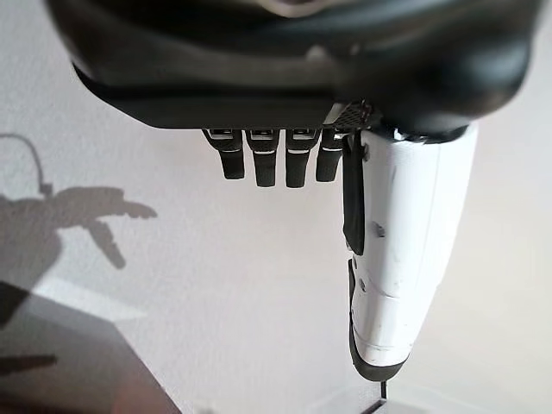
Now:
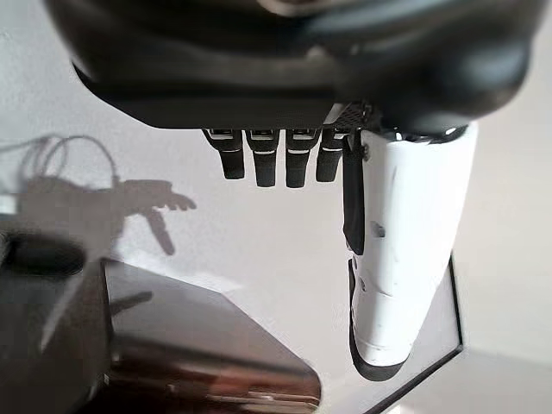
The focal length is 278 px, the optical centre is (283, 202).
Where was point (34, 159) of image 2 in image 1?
out of view
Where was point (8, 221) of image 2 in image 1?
out of view
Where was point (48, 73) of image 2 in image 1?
out of view
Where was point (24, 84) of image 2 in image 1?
out of view
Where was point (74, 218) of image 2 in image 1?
out of view
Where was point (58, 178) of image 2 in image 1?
out of view
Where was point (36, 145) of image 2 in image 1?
out of view
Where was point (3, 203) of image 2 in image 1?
out of view
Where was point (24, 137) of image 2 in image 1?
out of view
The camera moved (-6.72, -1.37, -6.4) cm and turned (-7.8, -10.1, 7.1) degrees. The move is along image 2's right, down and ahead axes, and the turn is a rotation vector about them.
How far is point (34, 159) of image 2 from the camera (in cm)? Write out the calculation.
In image 1: out of view, so can't triangulate
Depth ≈ 49.7 cm
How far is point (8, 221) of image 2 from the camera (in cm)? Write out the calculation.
In image 1: out of view, so can't triangulate
Depth ≈ 47.2 cm
